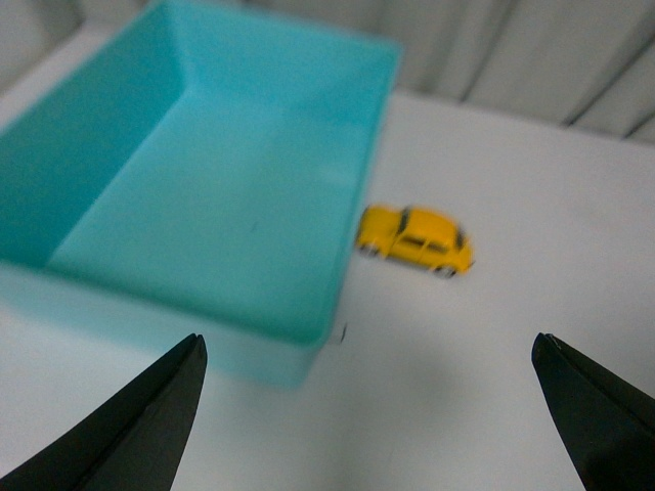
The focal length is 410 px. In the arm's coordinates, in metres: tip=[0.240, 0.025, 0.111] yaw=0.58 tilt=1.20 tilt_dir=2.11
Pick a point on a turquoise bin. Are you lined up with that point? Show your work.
Turquoise bin: pixel (144, 179)
Going straight down, the gripper lands at: (294, 484)
Error right in the image ~ -0.164 m
Error up in the image ~ 0.257 m
Image right, in the arm's axes = (cos(yaw), sin(yaw)) = (cos(0.58), sin(0.58)) = (0.836, 0.548)
Image up, in the arm's axes = (-sin(yaw), cos(yaw)) = (-0.548, 0.836)
Move = error right * image right + error up * image up = -0.164 * (0.836, 0.548) + 0.257 * (-0.548, 0.836) = (-0.278, 0.125) m
Target = tip + move = (0.240, 0.025) + (-0.278, 0.125) = (-0.038, 0.150) m
Length of the move = sqrt((-0.278)**2 + 0.125**2) = 0.305 m
Lined up (within 0.02 m)? 0.305 >= 0.02, so no
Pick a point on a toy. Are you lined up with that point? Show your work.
Toy: pixel (417, 235)
Going straight down, the gripper lands at: (294, 484)
Error right in the image ~ 0.087 m
Error up in the image ~ 0.178 m
Image right, in the arm's axes = (cos(yaw), sin(yaw)) = (cos(0.58), sin(0.58)) = (0.836, 0.548)
Image up, in the arm's axes = (-sin(yaw), cos(yaw)) = (-0.548, 0.836)
Move = error right * image right + error up * image up = 0.087 * (0.836, 0.548) + 0.178 * (-0.548, 0.836) = (-0.025, 0.196) m
Target = tip + move = (0.240, 0.025) + (-0.025, 0.196) = (0.215, 0.221) m
Length of the move = sqrt((-0.025)**2 + 0.196**2) = 0.198 m
Lined up (within 0.02 m)? 0.198 >= 0.02, so no
